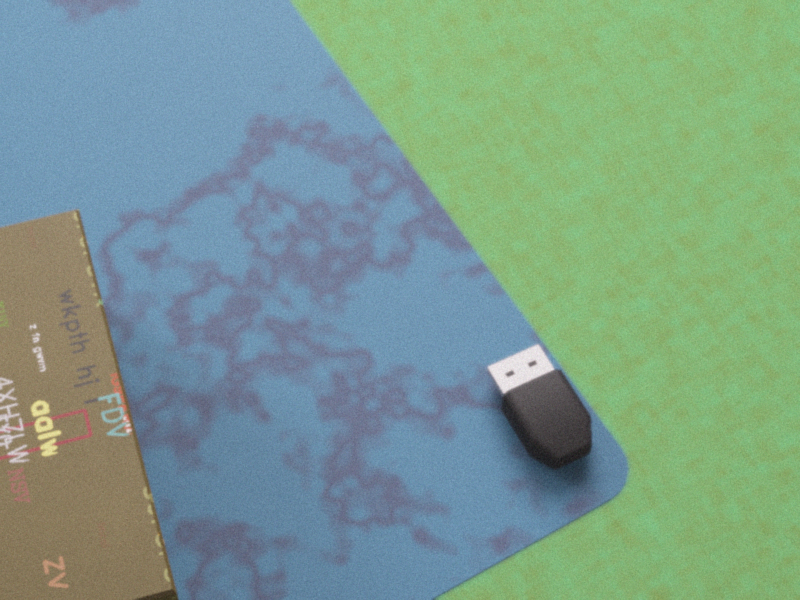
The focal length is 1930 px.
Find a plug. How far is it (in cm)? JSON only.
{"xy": [542, 408], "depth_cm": 45.6}
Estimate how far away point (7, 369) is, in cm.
42.1
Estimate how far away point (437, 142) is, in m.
1.442
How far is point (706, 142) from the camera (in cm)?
144.3
